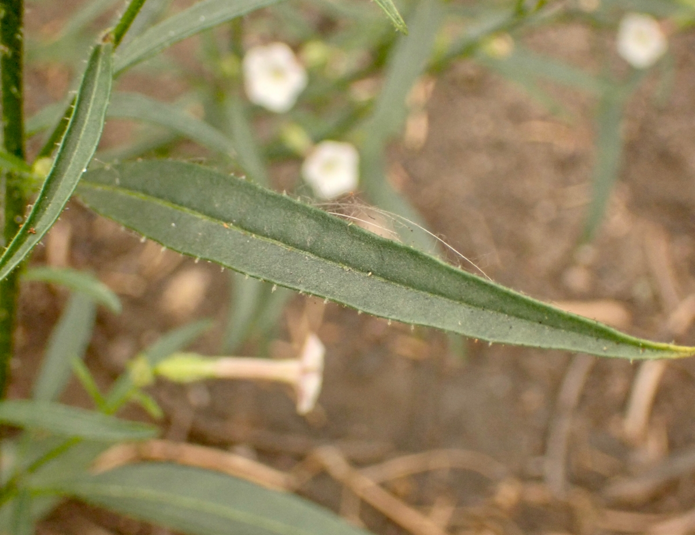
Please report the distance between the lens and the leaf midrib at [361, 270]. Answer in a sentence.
It's about 9.3 cm away.
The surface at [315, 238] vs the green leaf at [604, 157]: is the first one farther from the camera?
no
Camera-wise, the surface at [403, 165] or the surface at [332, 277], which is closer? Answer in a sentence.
It looks like the surface at [332, 277] is nearer.
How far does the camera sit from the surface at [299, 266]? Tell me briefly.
Estimated at 9.3 cm.
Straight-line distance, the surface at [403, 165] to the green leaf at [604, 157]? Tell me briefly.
~4.8 cm
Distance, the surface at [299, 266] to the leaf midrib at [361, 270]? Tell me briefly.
About 0.7 cm, straight-line.
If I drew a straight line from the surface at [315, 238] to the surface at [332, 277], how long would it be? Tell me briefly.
Estimated: 0.4 cm.
